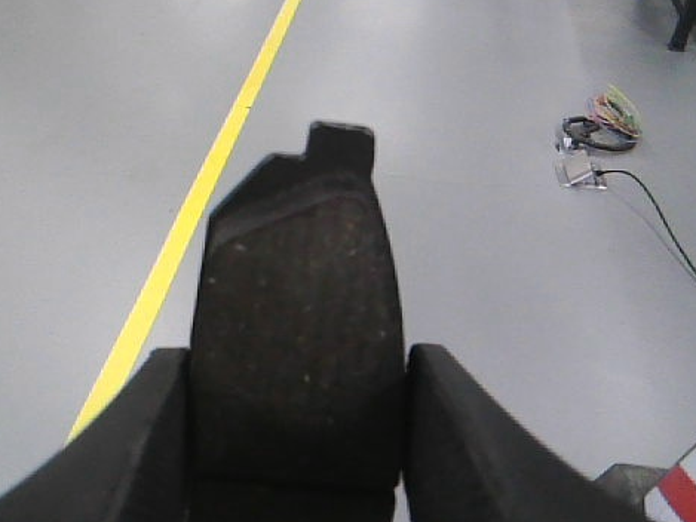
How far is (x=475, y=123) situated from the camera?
2.142 metres

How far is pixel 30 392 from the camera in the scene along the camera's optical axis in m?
1.322

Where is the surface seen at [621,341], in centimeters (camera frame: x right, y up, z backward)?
(54.6, -16.1, -153.1)

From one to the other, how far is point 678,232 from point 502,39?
1.063 meters

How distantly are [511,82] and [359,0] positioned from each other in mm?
784

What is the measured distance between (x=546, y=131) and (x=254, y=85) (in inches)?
34.48

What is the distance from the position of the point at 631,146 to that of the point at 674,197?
0.779 ft

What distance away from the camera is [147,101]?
2.116 meters

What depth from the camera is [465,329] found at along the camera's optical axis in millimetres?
1531

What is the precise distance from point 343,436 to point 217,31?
255.7 cm

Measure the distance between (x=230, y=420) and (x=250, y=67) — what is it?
229.1 centimetres

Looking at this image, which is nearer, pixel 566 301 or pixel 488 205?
pixel 566 301

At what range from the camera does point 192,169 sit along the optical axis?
186.2 centimetres

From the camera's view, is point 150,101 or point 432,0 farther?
point 432,0

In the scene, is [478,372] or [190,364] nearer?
[190,364]

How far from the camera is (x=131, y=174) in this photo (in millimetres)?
1836

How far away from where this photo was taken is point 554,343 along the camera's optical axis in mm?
1517

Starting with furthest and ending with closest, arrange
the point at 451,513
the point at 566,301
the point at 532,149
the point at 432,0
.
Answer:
the point at 432,0
the point at 532,149
the point at 566,301
the point at 451,513

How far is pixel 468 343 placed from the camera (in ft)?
4.932

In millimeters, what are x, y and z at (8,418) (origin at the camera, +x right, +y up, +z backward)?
(-601, -280, -1280)

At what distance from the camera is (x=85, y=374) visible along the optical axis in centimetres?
136.2

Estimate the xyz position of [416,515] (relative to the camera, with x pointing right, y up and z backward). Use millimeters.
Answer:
(11, -41, -123)

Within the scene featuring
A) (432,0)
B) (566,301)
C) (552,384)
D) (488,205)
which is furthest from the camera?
(432,0)
